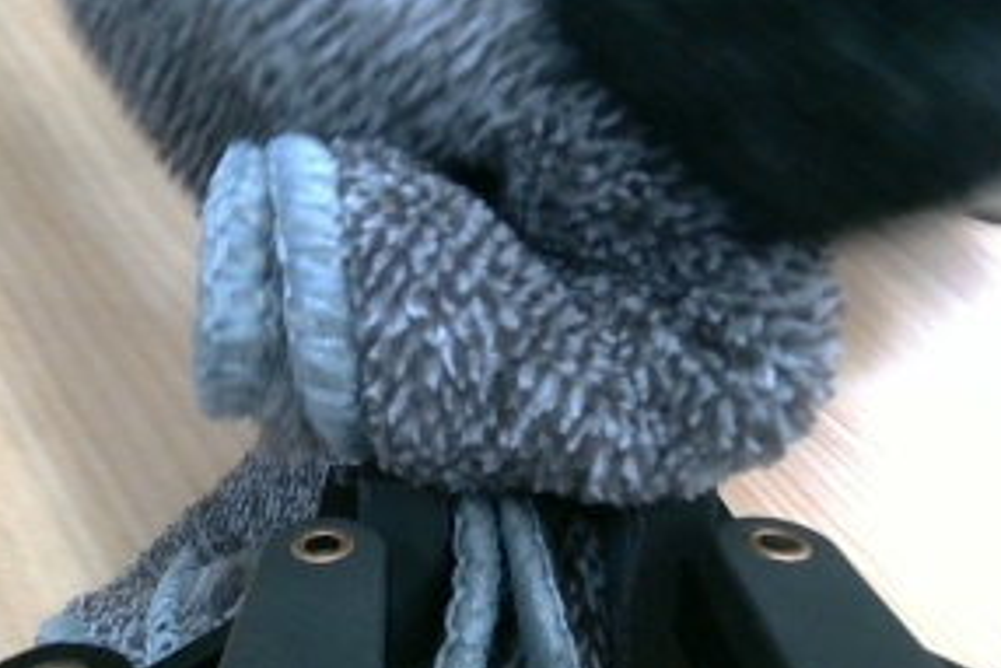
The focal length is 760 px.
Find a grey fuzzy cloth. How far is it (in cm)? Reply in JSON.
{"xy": [498, 320], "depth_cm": 7.8}
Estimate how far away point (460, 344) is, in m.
0.077
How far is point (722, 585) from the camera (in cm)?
6.9
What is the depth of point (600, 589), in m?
0.082
